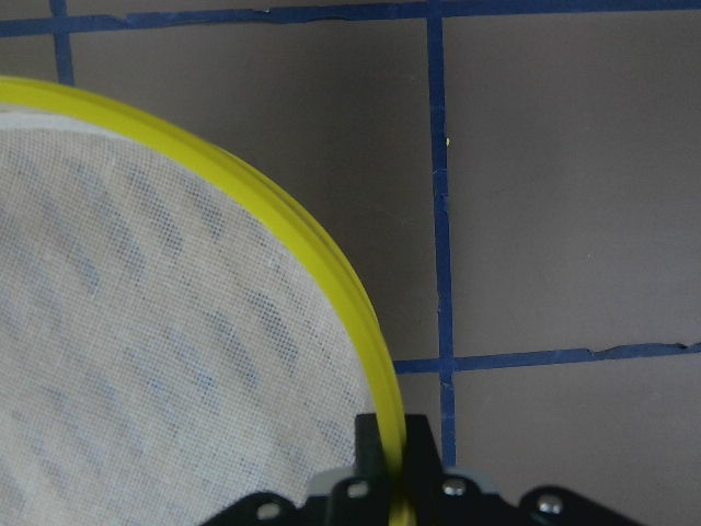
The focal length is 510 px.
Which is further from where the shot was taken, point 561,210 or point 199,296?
point 561,210

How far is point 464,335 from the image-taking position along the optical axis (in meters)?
0.357

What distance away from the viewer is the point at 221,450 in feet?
0.589

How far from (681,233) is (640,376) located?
105 millimetres

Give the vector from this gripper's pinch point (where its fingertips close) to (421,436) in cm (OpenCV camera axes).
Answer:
(0.7, -0.9, -1.8)

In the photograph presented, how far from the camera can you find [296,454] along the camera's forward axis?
173 mm

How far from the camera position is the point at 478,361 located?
1.182 feet

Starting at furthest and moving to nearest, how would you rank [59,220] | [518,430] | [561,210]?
[518,430]
[561,210]
[59,220]

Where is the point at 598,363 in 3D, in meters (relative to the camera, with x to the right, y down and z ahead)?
(0.176, 0.072, 0.365)

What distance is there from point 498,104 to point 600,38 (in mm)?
79

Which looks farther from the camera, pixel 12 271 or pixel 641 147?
pixel 641 147

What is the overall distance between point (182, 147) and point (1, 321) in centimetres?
10.7

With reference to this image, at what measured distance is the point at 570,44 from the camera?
1.086ft

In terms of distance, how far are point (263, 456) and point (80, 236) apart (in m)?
0.096

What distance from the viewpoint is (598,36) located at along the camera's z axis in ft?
1.087

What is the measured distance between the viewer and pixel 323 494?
119 mm

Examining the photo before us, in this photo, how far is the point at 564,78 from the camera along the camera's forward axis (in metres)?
0.334

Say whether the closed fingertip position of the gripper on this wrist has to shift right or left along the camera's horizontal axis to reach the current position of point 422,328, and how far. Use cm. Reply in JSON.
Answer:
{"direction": "right", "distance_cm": 3.7}

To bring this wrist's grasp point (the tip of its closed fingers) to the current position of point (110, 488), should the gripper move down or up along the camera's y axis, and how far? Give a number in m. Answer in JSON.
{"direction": "down", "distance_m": 0.025}

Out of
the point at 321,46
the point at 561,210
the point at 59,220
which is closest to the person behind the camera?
the point at 59,220

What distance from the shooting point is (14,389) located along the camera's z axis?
182 mm

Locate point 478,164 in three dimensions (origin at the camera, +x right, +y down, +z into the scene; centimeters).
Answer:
(8.4, -6.5, 34.0)

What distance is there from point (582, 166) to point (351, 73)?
16.6 centimetres

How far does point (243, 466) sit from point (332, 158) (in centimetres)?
21.1

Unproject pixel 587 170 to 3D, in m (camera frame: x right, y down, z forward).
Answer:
(0.159, -0.063, 0.344)

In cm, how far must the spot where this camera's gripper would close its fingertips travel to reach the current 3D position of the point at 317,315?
4.7
